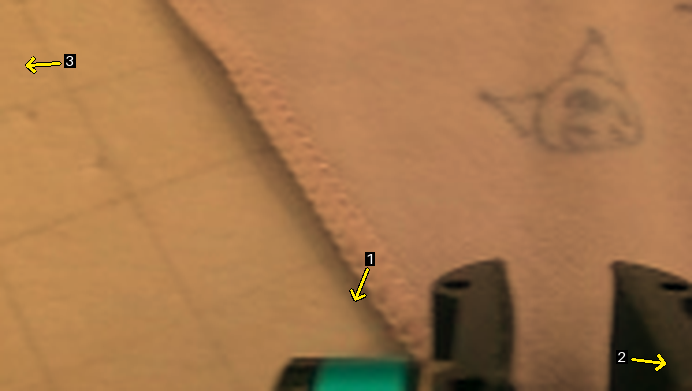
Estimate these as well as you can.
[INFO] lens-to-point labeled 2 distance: 2.9 inches.
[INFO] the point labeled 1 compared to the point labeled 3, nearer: The point labeled 1.
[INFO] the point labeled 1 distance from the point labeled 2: 2.1 inches.
